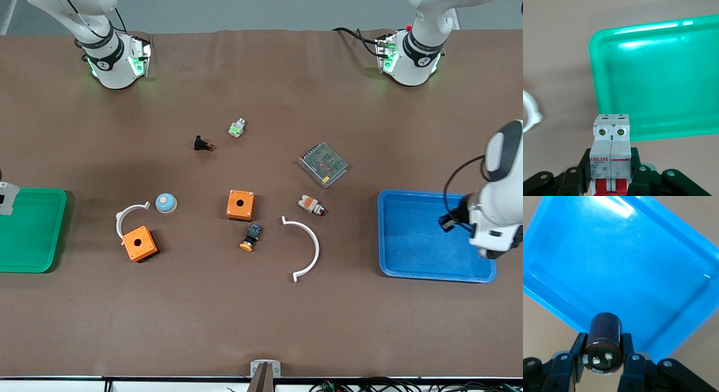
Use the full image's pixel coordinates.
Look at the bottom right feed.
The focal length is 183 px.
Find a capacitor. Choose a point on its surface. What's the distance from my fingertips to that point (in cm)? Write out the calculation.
Where the fingertips would meet: pixel (604, 350), depth: about 16.4 cm
Capacitor: pixel (604, 342), depth: about 12.7 cm
Ahead = object depth - fingertip depth = 12.7 - 16.4 = -3.7 cm
Right of the fingertips: about 0.2 cm
Down from the fingertips: about -1.9 cm
Straight-line distance = sqrt(ahead^2 + right^2 + down^2) = sqrt((-3.7)^2 + 0.2^2 + (-1.9)^2) = 4.2 cm
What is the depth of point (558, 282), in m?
0.353
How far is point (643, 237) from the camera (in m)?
0.307
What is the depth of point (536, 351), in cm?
41.3
